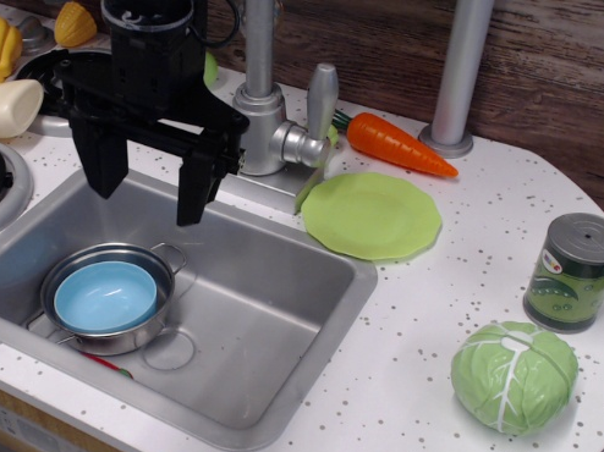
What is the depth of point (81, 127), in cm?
37.0
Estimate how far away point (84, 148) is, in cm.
37.9
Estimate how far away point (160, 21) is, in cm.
31.6
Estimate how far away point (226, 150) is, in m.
0.364
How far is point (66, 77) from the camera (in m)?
0.362
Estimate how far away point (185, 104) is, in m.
0.356
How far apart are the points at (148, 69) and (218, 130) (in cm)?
4.6
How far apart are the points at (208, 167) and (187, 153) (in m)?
0.012
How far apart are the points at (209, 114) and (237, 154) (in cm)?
2.4
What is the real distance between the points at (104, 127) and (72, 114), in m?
0.017
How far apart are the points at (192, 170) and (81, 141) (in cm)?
6.1
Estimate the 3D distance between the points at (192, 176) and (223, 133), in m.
0.026
